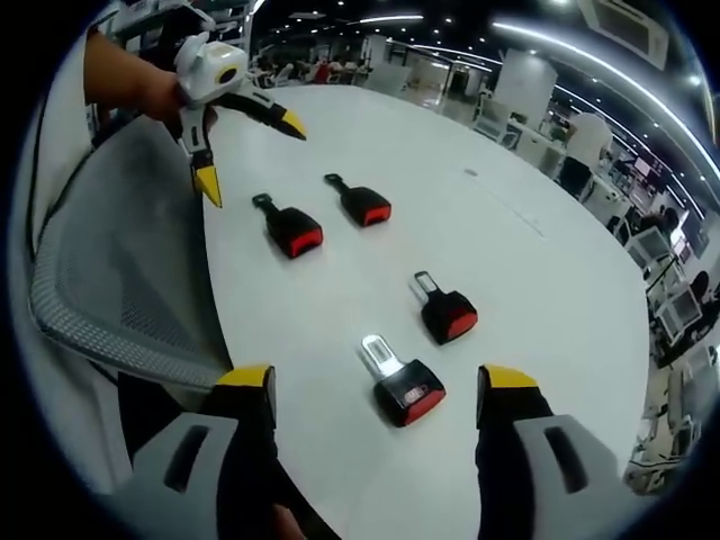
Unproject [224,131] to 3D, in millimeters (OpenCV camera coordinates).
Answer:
(-466, -457, 583)

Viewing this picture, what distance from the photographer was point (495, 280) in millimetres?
330

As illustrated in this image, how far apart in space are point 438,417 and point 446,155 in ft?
2.35

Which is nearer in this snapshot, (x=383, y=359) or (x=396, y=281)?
(x=383, y=359)

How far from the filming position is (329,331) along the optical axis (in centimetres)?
23.3

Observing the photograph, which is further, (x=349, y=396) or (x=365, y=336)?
(x=365, y=336)

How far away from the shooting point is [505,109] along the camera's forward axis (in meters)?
2.24

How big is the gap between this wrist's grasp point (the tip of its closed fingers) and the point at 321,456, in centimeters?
10.4

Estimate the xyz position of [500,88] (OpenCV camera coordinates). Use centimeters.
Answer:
(273.0, -372.3, 322.1)

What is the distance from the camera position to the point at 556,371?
0.771 feet

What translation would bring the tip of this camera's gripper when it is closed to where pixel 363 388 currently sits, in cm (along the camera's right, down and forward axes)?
(-0.6, 4.6, 7.4)

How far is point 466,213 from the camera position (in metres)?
0.46

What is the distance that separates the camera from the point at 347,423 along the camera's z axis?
175 mm

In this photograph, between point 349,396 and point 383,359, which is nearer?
point 349,396

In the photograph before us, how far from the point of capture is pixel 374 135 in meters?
0.64

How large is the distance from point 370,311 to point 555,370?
28.0cm

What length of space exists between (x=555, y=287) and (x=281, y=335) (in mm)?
474

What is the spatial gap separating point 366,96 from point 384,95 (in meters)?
0.20

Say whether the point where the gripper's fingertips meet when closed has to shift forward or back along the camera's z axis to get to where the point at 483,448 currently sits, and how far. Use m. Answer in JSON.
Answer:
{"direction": "back", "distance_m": 0.060}

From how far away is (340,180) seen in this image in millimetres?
418

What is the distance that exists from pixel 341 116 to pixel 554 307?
2.868 feet

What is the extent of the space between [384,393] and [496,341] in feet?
0.54

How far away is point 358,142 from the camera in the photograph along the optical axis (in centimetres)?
57.8

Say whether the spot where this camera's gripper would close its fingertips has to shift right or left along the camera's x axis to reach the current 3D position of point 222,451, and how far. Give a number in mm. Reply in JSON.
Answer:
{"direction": "left", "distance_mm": 45}

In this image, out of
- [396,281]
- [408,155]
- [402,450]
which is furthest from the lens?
[408,155]

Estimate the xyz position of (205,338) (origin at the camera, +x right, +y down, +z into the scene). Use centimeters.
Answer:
(-16.5, 6.9, 19.7)

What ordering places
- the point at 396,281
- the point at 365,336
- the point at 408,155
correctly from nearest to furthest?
the point at 365,336 < the point at 396,281 < the point at 408,155
